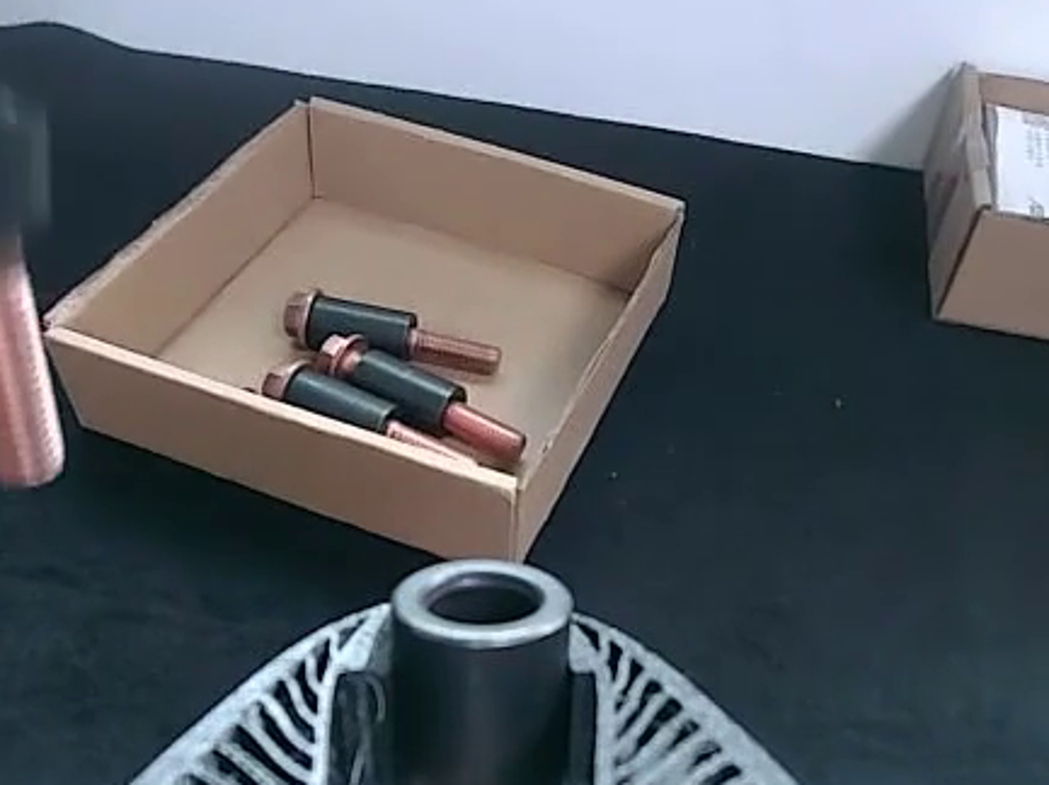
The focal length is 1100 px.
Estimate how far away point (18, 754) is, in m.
0.28
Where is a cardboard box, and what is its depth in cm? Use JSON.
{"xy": [529, 255], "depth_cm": 42.6}
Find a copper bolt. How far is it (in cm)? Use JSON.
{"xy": [313, 316], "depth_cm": 38.0}
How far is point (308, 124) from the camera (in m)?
0.43
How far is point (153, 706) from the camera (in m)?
0.29
